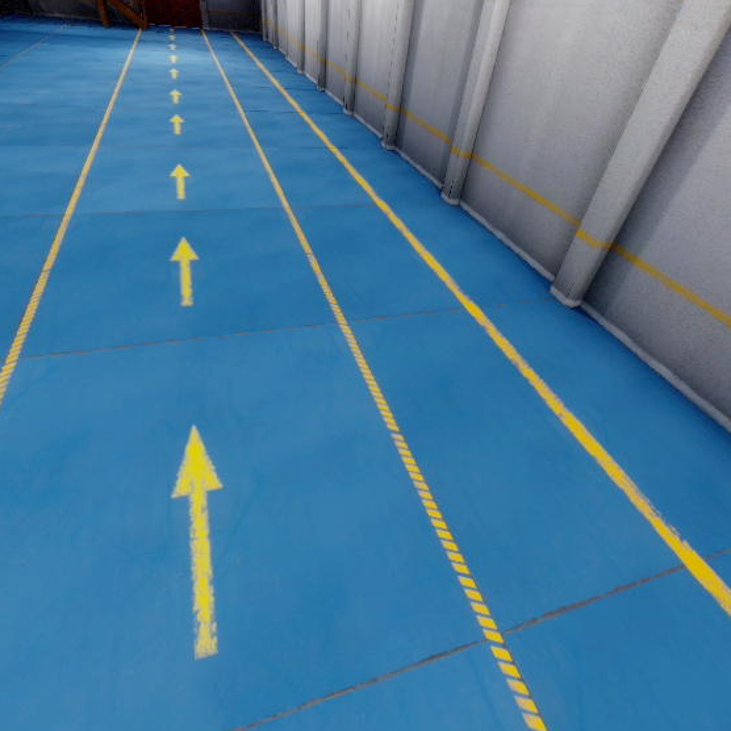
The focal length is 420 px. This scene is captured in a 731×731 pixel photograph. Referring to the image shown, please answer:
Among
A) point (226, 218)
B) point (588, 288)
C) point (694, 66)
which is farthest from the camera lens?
point (226, 218)

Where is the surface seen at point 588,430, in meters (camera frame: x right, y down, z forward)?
(2.51, 0.74, 4.79)

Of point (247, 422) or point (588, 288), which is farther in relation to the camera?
point (588, 288)

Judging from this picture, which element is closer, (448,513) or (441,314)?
(448,513)

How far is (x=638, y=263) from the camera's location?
5814 millimetres

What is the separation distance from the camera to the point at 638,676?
9.88 ft

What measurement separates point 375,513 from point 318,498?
527mm

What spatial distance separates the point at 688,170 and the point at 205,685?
22.8 feet

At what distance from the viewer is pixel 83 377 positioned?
4.56m

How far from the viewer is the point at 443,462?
13.9 feet

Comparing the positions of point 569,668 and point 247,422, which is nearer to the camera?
point 569,668

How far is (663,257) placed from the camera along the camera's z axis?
549 centimetres

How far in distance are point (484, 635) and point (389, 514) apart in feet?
3.76

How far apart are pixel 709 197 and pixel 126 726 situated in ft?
23.5

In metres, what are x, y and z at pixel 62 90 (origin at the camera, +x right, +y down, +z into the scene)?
(-9.99, -9.03, 13.86)

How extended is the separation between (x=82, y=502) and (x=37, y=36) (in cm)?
2907

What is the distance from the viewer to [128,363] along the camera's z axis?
4803 mm

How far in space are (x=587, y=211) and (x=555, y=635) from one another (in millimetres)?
5511

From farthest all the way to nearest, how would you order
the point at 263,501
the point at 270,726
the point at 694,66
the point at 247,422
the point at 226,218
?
1. the point at 226,218
2. the point at 694,66
3. the point at 247,422
4. the point at 263,501
5. the point at 270,726

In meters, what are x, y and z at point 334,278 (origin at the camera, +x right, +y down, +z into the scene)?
(-0.50, -1.37, 6.71)

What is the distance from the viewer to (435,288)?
6.79m

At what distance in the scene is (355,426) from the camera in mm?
4465

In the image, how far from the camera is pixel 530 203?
7.56 m
